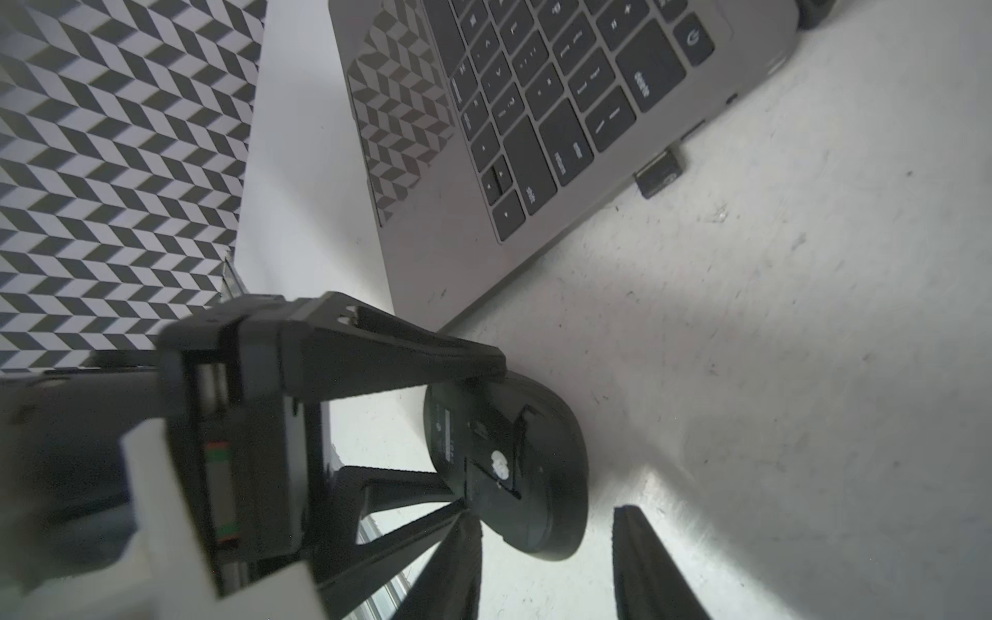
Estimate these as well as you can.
Which one's closer to the fingers, the wireless mouse receiver or the black mouse? Answer: The answer is the black mouse.
